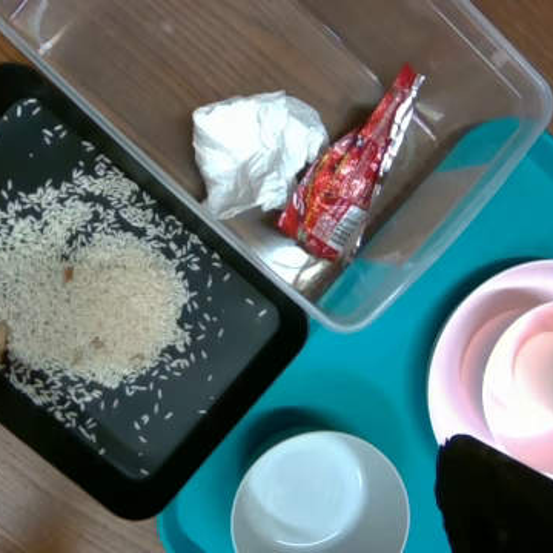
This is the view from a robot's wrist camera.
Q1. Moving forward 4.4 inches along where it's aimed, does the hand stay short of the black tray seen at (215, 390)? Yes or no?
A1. Yes

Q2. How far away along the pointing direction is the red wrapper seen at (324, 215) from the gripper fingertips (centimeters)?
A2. Around 24.2 centimeters forward.

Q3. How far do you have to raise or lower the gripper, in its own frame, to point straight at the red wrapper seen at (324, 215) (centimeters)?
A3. It's 3.5 centimeters down in the gripper's frame.

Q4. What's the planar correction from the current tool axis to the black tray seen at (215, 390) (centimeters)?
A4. Shift 1.0 centimeters right and 16.4 centimeters down.

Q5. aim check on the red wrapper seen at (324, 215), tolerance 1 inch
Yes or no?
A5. No

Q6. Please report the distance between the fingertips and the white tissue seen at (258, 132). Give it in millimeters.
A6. About 250 millimeters.

